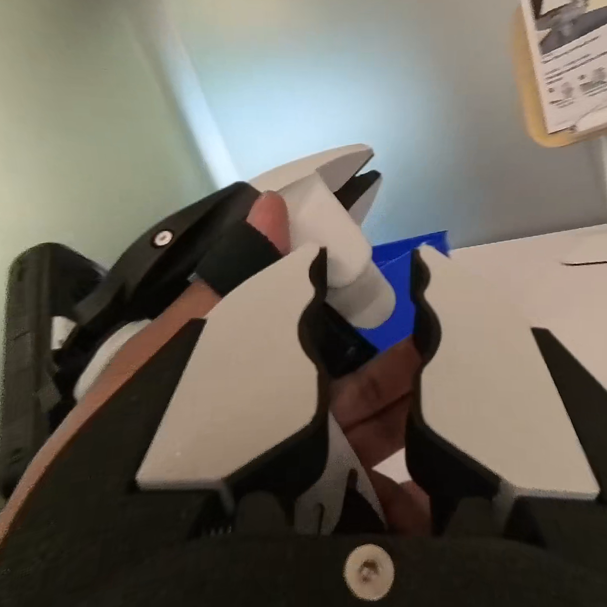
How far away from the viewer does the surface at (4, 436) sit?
About 16.9 centimetres.
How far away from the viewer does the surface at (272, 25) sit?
About 100.9 centimetres.
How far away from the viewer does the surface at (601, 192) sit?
About 58.8 centimetres.
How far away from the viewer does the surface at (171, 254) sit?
About 14.6 centimetres.
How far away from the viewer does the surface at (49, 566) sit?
About 6.0 centimetres.
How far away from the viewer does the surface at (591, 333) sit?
About 33.1 centimetres.
